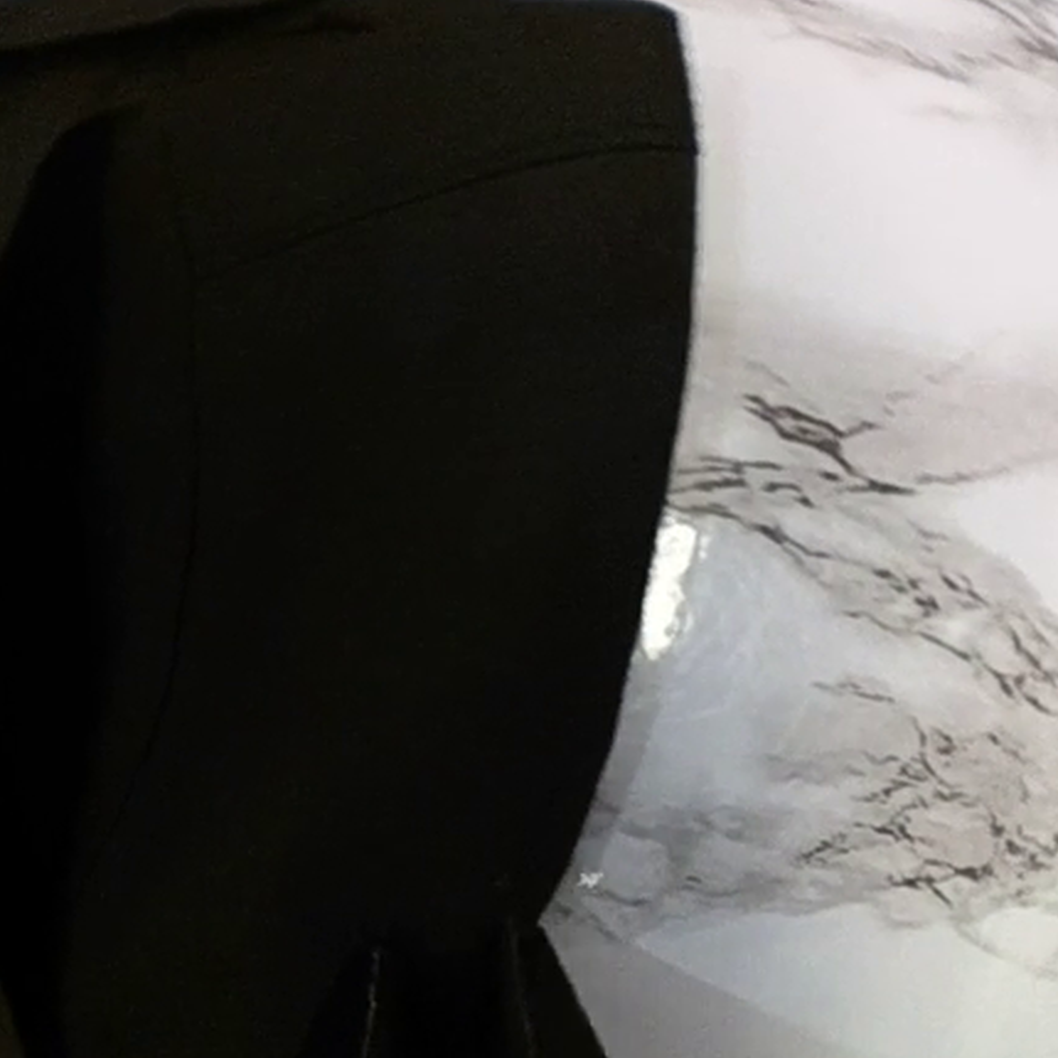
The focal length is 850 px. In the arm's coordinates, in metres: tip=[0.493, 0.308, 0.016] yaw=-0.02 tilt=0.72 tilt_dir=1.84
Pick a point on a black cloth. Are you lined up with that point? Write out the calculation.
Black cloth: at (168, 380)
Where the gripper would land if it went straight down: (437, 978)
Offset right in the picture ≈ -0.039 m
Offset up in the picture ≈ 0.082 m
Picture right, in the arm's axes = (cos(yaw), sin(yaw)) = (cos(-0.02), sin(-0.02)) = (1.000, -0.020)
Picture up, in the arm's axes = (-sin(yaw), cos(yaw)) = (0.020, 1.000)
Move = offset right × picture right + offset up × picture up = -0.039 × (1.000, -0.020) + 0.082 × (0.020, 1.000) = (-0.037, 0.083) m
Goal = tip + move = (0.493, 0.308) + (-0.037, 0.083) = (0.456, 0.391) m
Length of the move = √((-0.037)² + 0.083²) = 0.091 m
Lined up (within 0.02 m)? 0.091 ≥ 0.02, so no
